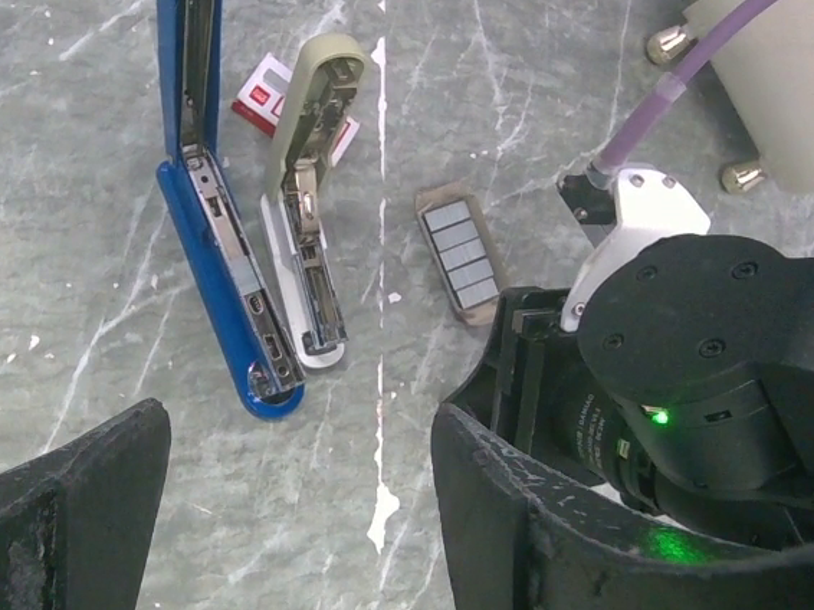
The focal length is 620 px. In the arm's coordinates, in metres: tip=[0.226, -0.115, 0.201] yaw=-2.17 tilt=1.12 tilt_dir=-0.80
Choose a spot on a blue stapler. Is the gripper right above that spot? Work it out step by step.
Blue stapler: at (246, 321)
Going straight down, the gripper lands at: (168, 436)
Offset right in the picture ≈ 0.033 m
Offset up in the picture ≈ 0.060 m
Picture right, in the arm's axes = (cos(yaw), sin(yaw)) = (cos(-2.17), sin(-2.17)) = (-0.564, -0.826)
Picture up, in the arm's axes = (-sin(yaw), cos(yaw)) = (0.826, -0.564)
Move = offset right · picture right + offset up · picture up = 0.033 · (-0.564, -0.826) + 0.060 · (0.826, -0.564) = (0.031, -0.061) m
Goal = tip + move = (0.226, -0.115) + (0.031, -0.061) = (0.257, -0.176) m
Distance to move = √(0.031² + (-0.061)²) = 0.068 m
Lined up (within 0.02 m)? 0.068 ≥ 0.02, so no
